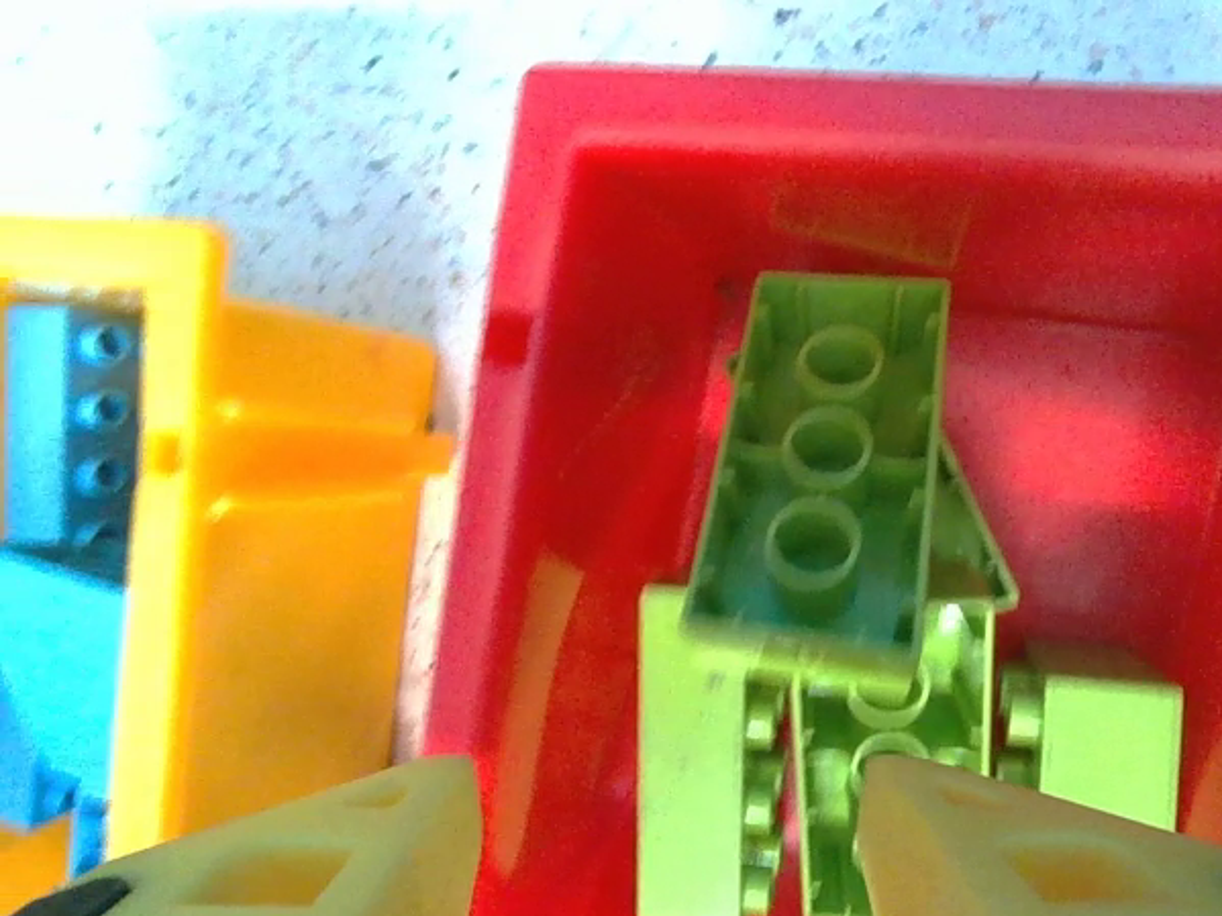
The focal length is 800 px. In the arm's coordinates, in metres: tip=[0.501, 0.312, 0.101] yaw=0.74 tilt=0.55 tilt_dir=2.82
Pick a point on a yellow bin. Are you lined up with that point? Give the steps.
Yellow bin: at (307, 531)
Where the gripper would land: (744, 700)
Gap right in the picture: about -0.081 m
Gap up in the picture: about 0.030 m
Picture right, in the arm's axes = (cos(yaw), sin(yaw)) = (cos(0.74), sin(0.74)) = (0.738, 0.674)
Picture up, in the arm's axes = (-sin(yaw), cos(yaw)) = (-0.674, 0.738)
Move = gap right * picture right + gap up * picture up = -0.081 * (0.738, 0.674) + 0.030 * (-0.674, 0.738) = (-0.080, -0.032) m
Target = tip + move = (0.501, 0.312) + (-0.080, -0.032) = (0.421, 0.280) m
Distance to move = sqrt((-0.080)^2 + (-0.032)^2) = 0.086 m
Lined up (within 0.02 m)? 0.086 >= 0.02, so no
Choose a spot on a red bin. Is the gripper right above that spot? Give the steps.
Red bin: at (817, 113)
Where the gripper would land: (744, 700)
Gap right in the picture: about 0.018 m
Gap up in the picture: about 0.077 m
Picture right, in the arm's axes = (cos(yaw), sin(yaw)) = (cos(0.74), sin(0.74)) = (0.738, 0.674)
Picture up, in the arm's axes = (-sin(yaw), cos(yaw)) = (-0.674, 0.738)
Move = gap right * picture right + gap up * picture up = 0.018 * (0.738, 0.674) + 0.077 * (-0.674, 0.738) = (-0.039, 0.069) m
Target = tip + move = (0.501, 0.312) + (-0.039, 0.069) = (0.462, 0.381) m
Distance to move = sqrt((-0.039)^2 + 0.069^2) = 0.079 m
Lined up (within 0.02 m)? 0.079 >= 0.02, so no
